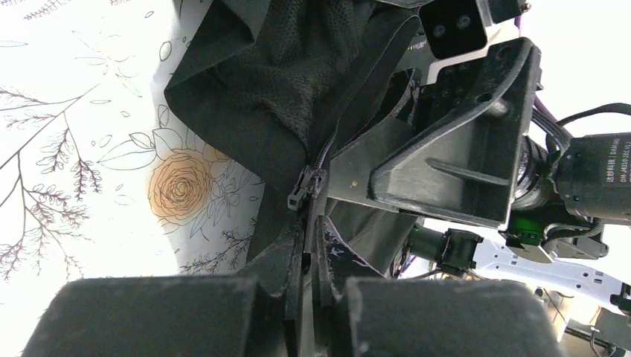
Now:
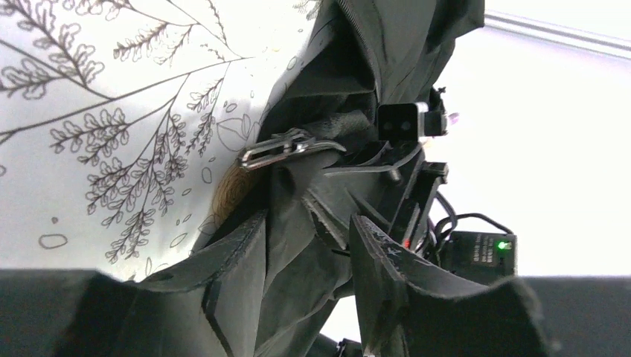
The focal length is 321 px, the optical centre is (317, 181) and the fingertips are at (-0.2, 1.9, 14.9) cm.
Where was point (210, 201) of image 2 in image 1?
[150, 212]
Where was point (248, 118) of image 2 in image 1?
[140, 133]
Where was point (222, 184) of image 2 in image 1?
[152, 194]
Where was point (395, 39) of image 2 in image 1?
out of view
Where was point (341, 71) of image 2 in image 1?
[230, 22]
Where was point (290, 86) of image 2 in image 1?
[176, 71]
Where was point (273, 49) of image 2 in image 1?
[119, 60]
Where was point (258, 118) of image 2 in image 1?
[155, 125]
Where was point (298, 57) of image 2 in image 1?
[170, 40]
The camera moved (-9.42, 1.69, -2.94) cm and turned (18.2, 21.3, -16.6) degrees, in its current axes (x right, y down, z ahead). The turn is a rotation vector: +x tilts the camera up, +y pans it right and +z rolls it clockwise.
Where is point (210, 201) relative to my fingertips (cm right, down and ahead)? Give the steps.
In image 1: (150, 212)
Lens distortion: small
Corrected for the turn = (150, 212) rotated by (-18.2, -21.3, 16.6) degrees = (-93, 257)
Parallax in x = -93 - 210 = -303 px
Pixels from centre = -93 - 317 = -410 px
Depth = (focal length * move right - pixels from centre * move ahead) / parallax = (321 * (-9.42) - (-410) * (-2.94)) / (-303) = (-3023.82 - 1205.4) / (-303) = -4229.22 / (-303) = 14.0 cm
Right of the camera = (x - centre x) * depth / focal length = (210 - 317) * 14.0 / 321 = -4.7 cm
Down from the camera = (y - centre y) * depth / focal length = (201 - 181) * 14.0 / 321 = 0.9 cm
From the fingertips = (right, down, depth) - fingertips = (-4.7, 0.9, 14.0) - (-0.2, 1.9, 14.9) = (-4.5, -1.0, -0.9) cm
Between the fingers? maybe
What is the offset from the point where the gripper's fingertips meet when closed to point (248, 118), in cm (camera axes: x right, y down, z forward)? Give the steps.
In image 1: (140, 133)
Lens distortion: small
Corrected for the turn = (140, 133) rotated by (-18.2, -21.3, 16.6) degrees = (-41, 151)
Parallax in x = -41 - 248 = -289 px
Pixels from centre = -41 - 317 = -358 px
Depth = (focal length * move right - pixels from centre * move ahead) / parallax = (321 * (-9.42) - (-358) * (-2.94)) / (-289) = (-3023.82 - 1052.52) / (-289) = -4076.34 / (-289) = 14.1 cm
Right of the camera = (x - centre x) * depth / focal length = (248 - 317) * 14.1 / 321 = -3.0 cm
Down from the camera = (y - centre y) * depth / focal length = (118 - 181) * 14.1 / 321 = -2.8 cm
From the fingertips = (right, down, depth) - fingertips = (-3.0, -2.8, 14.1) - (-0.2, 1.9, 14.9) = (-2.8, -4.7, -0.8) cm
Between the fingers? no
